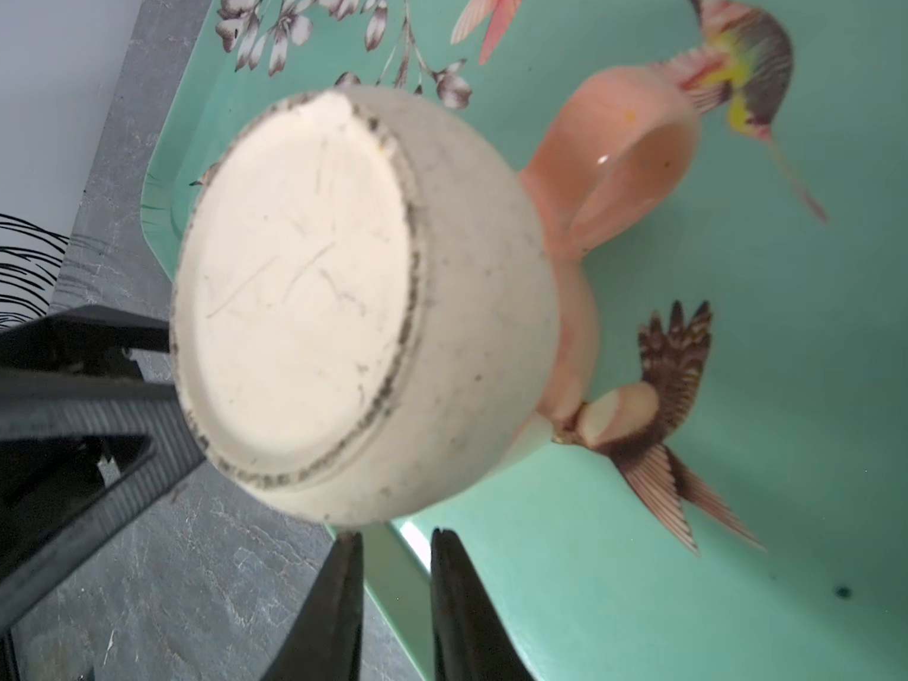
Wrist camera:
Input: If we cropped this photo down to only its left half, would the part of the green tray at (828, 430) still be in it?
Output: No.
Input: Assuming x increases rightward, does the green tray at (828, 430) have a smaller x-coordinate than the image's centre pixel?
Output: No.
